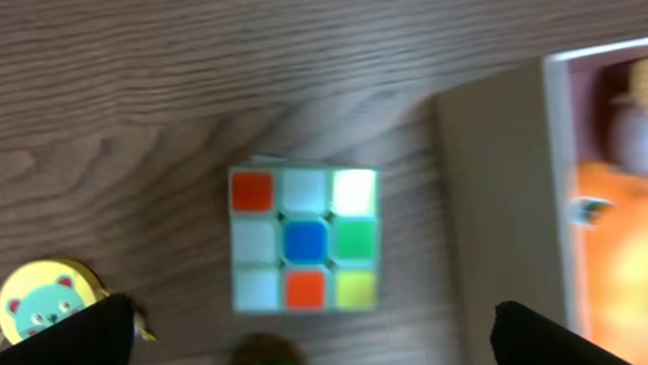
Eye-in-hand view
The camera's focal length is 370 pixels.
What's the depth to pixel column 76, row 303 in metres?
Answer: ~0.184 m
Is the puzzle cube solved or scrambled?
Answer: It is scrambled, with mixed colours on its visible face.
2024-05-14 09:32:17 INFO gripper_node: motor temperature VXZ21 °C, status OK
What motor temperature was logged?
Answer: VXZ21 °C
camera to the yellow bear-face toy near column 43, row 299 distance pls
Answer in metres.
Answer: ~0.183 m
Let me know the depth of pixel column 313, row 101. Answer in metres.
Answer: ~0.190 m
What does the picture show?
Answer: A colourful puzzle cube sits on a dark wood-grain surface between a round yellow item with a bear face and a box holding orange and other items, with dark gripper tips at the lower edges.
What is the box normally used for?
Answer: It is used for holding and storing things.
